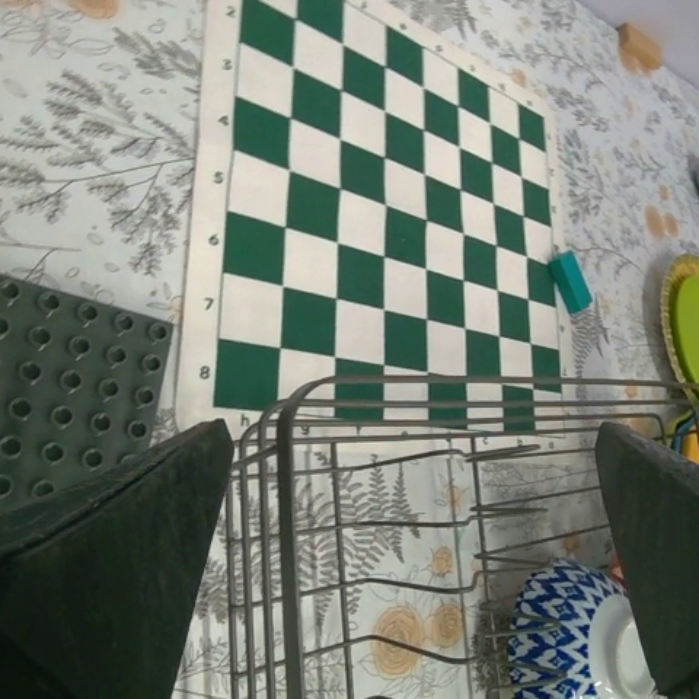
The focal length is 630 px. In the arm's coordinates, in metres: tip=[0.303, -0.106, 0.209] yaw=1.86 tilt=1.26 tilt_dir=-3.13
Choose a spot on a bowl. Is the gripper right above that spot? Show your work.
Bowl: at (575, 644)
Spot straight below the gripper: (141, 484)
Error right in the picture ≈ 0.246 m
Error up in the picture ≈ -0.086 m
Picture right, in the arm's axes = (cos(yaw), sin(yaw)) = (cos(1.86), sin(1.86)) = (-0.285, 0.958)
Picture up, in the arm's axes = (-sin(yaw), cos(yaw)) = (-0.958, -0.285)
Move = error right · picture right + error up · picture up = 0.246 · (-0.285, 0.958) + (-0.086) · (-0.958, -0.285) = (0.012, 0.260) m
New position = tip + move = (0.303, -0.106) + (0.012, 0.260) = (0.315, 0.154) m
Distance to move = √(0.012² + 0.260²) = 0.260 m
Lined up (within 0.02 m)? 0.260 ≥ 0.02, so no
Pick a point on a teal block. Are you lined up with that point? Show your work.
Teal block: at (567, 273)
Spot straight below the gripper: (141, 484)
Error right in the picture ≈ 0.321 m
Error up in the picture ≈ 0.195 m
Picture right, in the arm's axes = (cos(yaw), sin(yaw)) = (cos(1.86), sin(1.86)) = (-0.285, 0.958)
Picture up, in the arm's axes = (-sin(yaw), cos(yaw)) = (-0.958, -0.285)
Move = error right · picture right + error up · picture up = 0.321 · (-0.285, 0.958) + 0.195 · (-0.958, -0.285) = (-0.278, 0.252) m
New position = tip + move = (0.303, -0.106) + (-0.278, 0.252) = (0.025, 0.146) m
Distance to move = √((-0.278)² + 0.252²) = 0.375 m
Lined up (within 0.02 m)? 0.375 ≥ 0.02, so no
